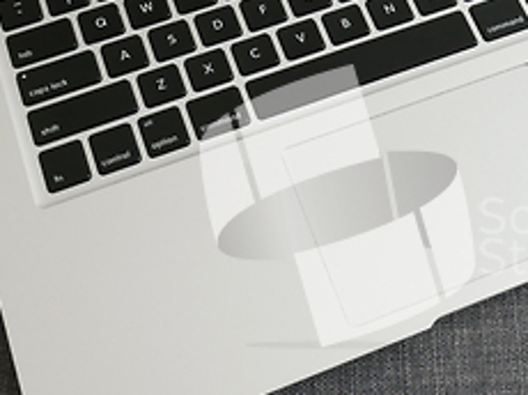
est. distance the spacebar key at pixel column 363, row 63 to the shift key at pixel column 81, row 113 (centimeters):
11
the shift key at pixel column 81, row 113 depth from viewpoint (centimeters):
54
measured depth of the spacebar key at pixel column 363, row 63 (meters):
0.56
